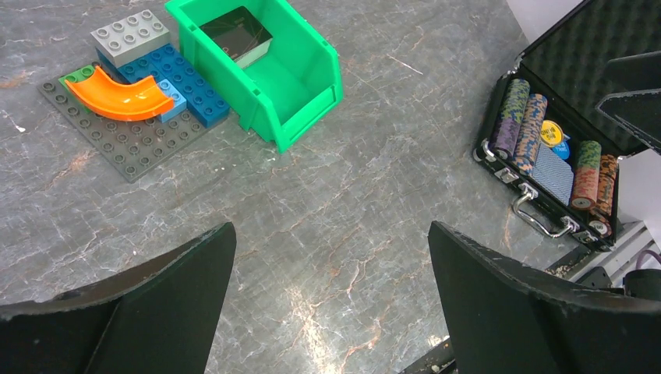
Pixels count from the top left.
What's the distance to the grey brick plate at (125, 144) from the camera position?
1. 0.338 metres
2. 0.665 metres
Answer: 1
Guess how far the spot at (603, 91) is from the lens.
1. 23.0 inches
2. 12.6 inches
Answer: 1
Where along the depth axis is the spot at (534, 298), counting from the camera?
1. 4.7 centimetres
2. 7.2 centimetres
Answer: 2
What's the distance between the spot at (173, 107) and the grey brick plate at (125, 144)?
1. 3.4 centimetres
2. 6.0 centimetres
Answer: 2
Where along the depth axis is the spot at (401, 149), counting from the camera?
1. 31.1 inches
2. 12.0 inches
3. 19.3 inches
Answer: 3
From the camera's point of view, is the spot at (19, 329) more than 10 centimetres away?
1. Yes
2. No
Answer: 2
